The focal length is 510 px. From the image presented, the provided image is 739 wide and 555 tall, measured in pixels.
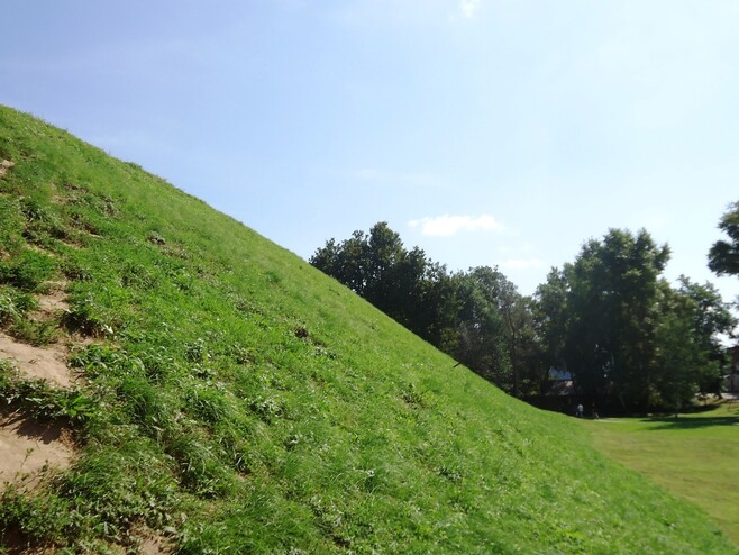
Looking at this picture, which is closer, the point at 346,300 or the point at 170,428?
the point at 170,428

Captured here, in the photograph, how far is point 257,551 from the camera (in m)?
5.23

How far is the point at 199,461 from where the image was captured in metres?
6.17

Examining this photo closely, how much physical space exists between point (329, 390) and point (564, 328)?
73.3m

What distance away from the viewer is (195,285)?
11.7 m

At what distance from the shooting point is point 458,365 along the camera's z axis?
22466 mm

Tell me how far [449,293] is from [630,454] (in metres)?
55.3

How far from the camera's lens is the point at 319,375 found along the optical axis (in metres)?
10.7

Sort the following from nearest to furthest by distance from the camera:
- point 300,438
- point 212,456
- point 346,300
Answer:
point 212,456 < point 300,438 < point 346,300

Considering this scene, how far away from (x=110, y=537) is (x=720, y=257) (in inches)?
2761

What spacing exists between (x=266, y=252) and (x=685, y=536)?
52.2ft

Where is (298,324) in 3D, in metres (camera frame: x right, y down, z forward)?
(-1.86, 1.21, 13.15)

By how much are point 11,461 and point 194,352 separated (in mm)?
3674

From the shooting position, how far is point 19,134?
1477 cm

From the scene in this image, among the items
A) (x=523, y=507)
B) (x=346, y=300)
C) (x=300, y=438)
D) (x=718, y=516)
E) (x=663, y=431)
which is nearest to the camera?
(x=300, y=438)

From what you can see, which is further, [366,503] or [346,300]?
[346,300]

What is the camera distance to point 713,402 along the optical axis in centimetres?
8027

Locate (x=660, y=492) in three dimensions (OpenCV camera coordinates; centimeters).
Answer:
(870, 646, 1579)

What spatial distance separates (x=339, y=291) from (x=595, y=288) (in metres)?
59.4

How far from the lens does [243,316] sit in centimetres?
1155

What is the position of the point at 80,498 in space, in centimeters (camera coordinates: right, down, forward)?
(-283, 216, 487)

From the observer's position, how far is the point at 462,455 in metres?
10.6

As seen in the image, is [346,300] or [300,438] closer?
[300,438]
